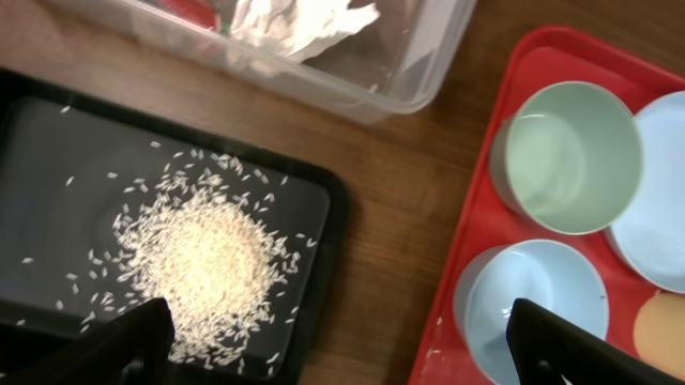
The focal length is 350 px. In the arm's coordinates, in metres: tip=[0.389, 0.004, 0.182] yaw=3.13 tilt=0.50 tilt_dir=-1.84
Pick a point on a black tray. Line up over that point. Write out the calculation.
Black tray: pixel (75, 137)
Spot straight below the gripper: (308, 241)
Gap right in the image ~ -0.175 m
Gap up in the image ~ 0.078 m
Image right, in the arm's axes = (cos(yaw), sin(yaw)) = (cos(3.13), sin(3.13)) = (-1.000, 0.012)
Image up, in the arm's axes = (-sin(yaw), cos(yaw)) = (-0.012, -1.000)
Move = gap right * image right + gap up * image up = -0.175 * (-1.000, 0.012) + 0.078 * (-0.012, -1.000) = (0.174, -0.080) m
Goal = tip + move = (0.389, 0.004) + (0.174, -0.080) = (0.563, -0.076) m
Length of the move = sqrt(0.174**2 + (-0.080)**2) = 0.192 m
Lined up before moving (within 0.02 m)? 0.192 >= 0.02, so no
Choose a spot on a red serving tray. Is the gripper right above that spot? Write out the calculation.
Red serving tray: pixel (560, 55)
Spot straight below the gripper: (308, 241)
Gap right in the image ~ 0.229 m
Gap up in the image ~ 0.172 m
Image right, in the arm's axes = (cos(yaw), sin(yaw)) = (cos(3.13), sin(3.13)) = (-1.000, 0.012)
Image up, in the arm's axes = (-sin(yaw), cos(yaw)) = (-0.012, -1.000)
Move = gap right * image right + gap up * image up = 0.229 * (-1.000, 0.012) + 0.172 * (-0.012, -1.000) = (-0.231, -0.169) m
Goal = tip + move = (0.389, 0.004) + (-0.231, -0.169) = (0.158, -0.165) m
Length of the move = sqrt((-0.231)**2 + (-0.169)**2) = 0.286 m
Lined up (within 0.02 m)? 0.286 >= 0.02, so no
